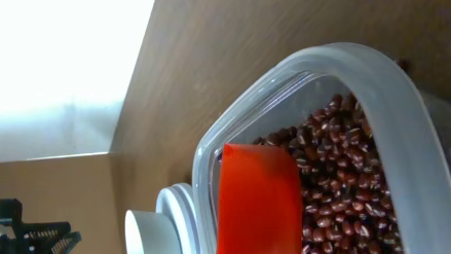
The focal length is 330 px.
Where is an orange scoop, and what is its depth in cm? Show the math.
Location: (259, 226)
Opposite edges: (218, 216), (301, 221)
Span in the image = sqrt((301 - 218)^2 + (221 - 216)^2) = 83 px
Real span: about 3.1 cm
Depth = focal length * real span / span in the image = 330 * 3.1 / 83 = 12.3 cm
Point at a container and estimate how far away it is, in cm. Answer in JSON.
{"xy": [444, 244], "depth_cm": 8.6}
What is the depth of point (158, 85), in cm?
55.5
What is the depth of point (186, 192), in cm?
40.5
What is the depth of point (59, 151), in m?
1.116
